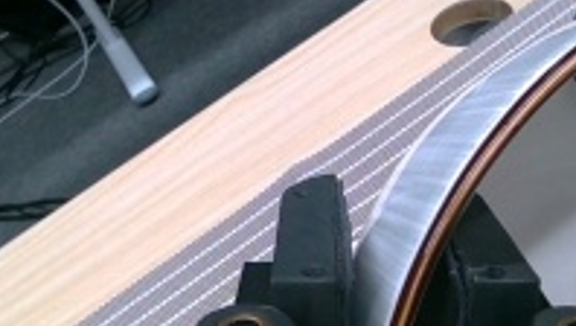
The z-distance from the camera to the spot at <516, 292> is 70 millimeters.
As far as I can tell, the spot at <338, 65> is 406 millimeters from the camera.
Relative to the camera, the spot at <394, 149> sits at a depth of 333 millimeters.
The distance from the camera to the spot at <432, 53> is 379 millimeters.
The camera is separated from the spot at <298, 301> by 73 millimeters.
The depth at the spot at <59, 286> is 353 millimeters.
